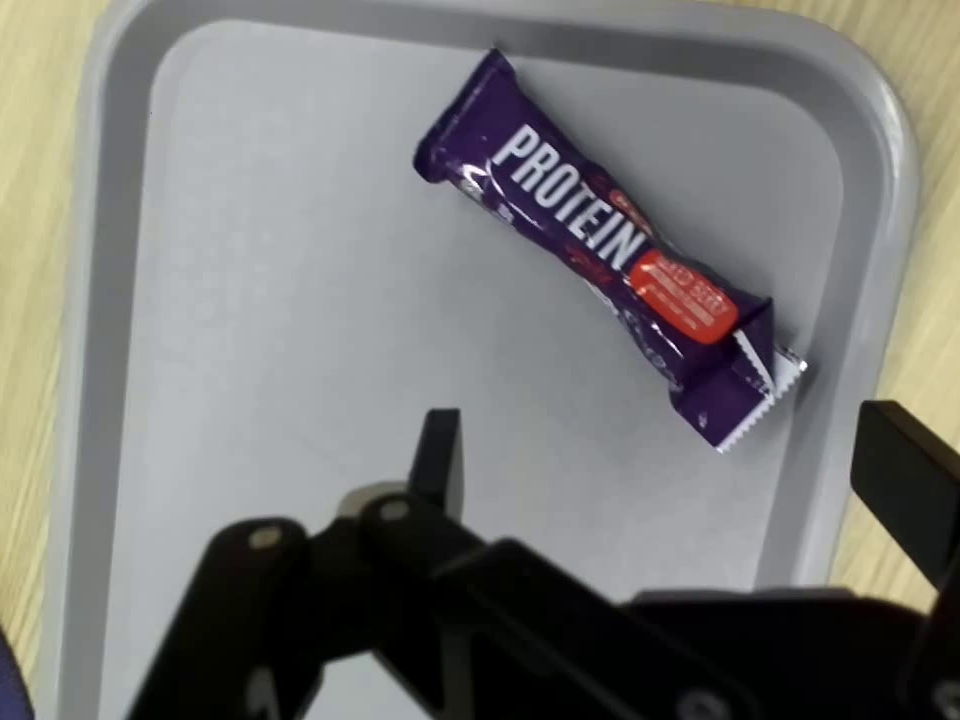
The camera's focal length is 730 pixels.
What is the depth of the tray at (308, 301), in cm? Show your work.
Actual span ≈ 31.0 cm
Edge pixels: (63, 360), (881, 360)
Span in the image = 881 - 63 = 818 px
Distance = focal length · actual span / span in the image = 730 · 31.0 / 818 = 27.7 cm
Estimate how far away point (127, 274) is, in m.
0.302
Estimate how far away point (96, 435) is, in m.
0.308
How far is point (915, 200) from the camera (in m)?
0.227
